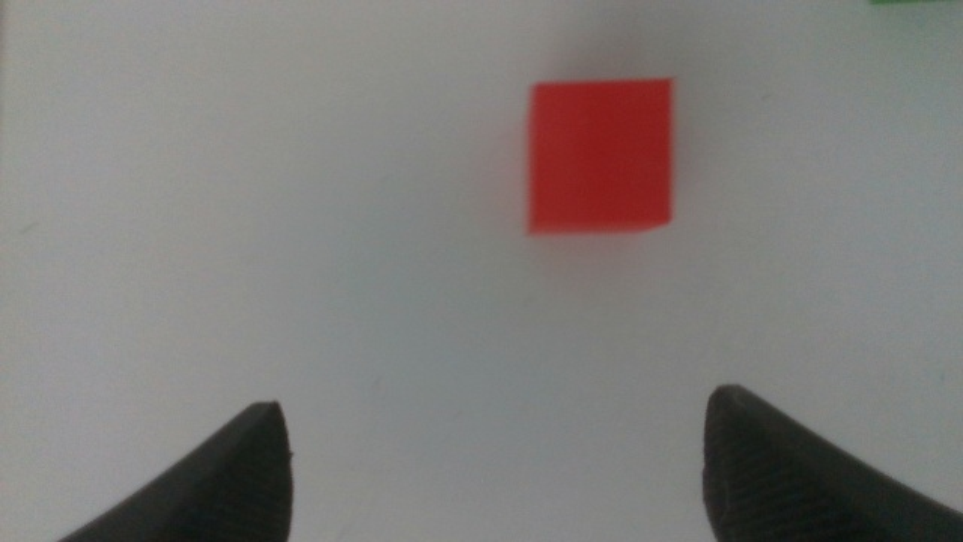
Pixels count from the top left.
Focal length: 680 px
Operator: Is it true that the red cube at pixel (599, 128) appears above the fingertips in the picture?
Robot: yes
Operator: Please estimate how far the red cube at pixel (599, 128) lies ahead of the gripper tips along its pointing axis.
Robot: 0.131 meters
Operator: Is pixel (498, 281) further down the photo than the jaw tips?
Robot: no
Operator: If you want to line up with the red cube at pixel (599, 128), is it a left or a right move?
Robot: right
